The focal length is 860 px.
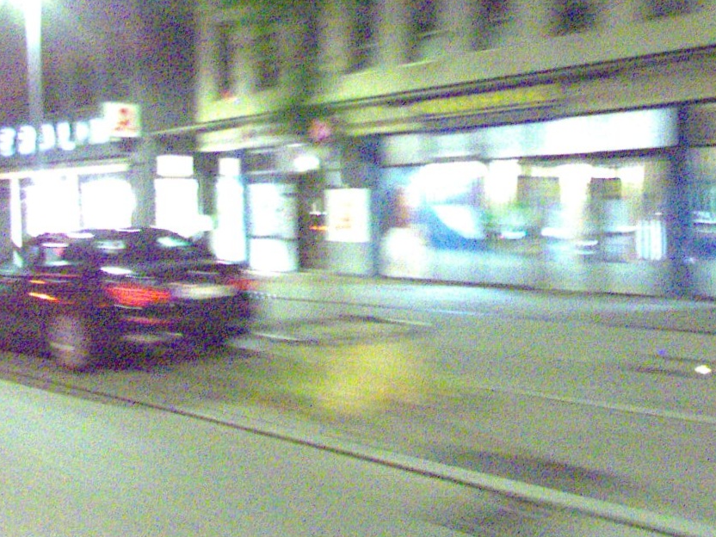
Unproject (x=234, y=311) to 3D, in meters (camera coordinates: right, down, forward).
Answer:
(-1.26, 0.42, 9.12)

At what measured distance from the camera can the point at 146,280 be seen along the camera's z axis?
847 cm

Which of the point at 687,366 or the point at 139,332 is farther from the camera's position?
the point at 139,332

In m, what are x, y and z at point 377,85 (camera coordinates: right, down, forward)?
(0.41, -3.58, 17.15)

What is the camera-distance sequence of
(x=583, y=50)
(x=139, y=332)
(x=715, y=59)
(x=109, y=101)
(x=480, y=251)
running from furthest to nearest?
(x=109, y=101) → (x=480, y=251) → (x=583, y=50) → (x=715, y=59) → (x=139, y=332)

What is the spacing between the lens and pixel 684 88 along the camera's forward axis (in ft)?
39.6

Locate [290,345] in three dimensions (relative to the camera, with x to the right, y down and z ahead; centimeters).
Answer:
(-78, 88, 1044)

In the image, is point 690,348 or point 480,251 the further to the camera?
point 480,251

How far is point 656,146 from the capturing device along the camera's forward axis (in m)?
12.8

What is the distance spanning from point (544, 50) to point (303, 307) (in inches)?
228

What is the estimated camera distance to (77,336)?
866cm

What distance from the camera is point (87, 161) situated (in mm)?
23634

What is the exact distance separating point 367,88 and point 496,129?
4.79m

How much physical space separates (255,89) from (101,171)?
4.43 meters

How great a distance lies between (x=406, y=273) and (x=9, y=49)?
15630mm

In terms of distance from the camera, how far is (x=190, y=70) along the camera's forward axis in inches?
872

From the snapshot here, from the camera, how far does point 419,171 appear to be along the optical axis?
16.6 m

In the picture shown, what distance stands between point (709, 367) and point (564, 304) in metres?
5.61

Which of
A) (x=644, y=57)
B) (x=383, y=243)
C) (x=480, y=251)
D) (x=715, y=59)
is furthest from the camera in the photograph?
(x=383, y=243)

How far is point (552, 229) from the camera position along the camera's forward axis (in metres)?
15.3

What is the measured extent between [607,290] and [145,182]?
40.6 feet

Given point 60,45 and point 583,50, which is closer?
point 583,50

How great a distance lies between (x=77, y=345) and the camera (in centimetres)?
861
